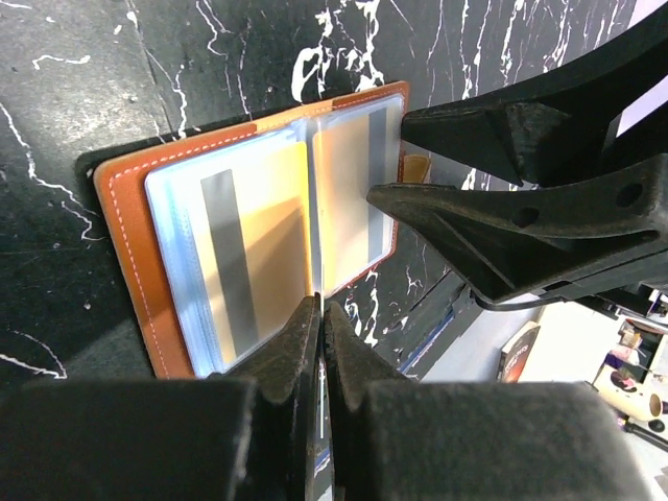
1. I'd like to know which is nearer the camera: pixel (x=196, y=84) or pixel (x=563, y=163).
Pixel (x=196, y=84)
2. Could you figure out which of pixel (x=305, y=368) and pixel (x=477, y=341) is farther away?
Pixel (x=477, y=341)
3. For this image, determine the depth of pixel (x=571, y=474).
Roughly 30 mm
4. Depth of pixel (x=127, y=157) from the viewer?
Roughly 119 mm
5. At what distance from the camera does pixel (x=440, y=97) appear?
Roughly 242 mm
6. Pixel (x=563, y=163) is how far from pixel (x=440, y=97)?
Roughly 83 mm
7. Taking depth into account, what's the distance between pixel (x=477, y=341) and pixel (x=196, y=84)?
Roughly 516 mm
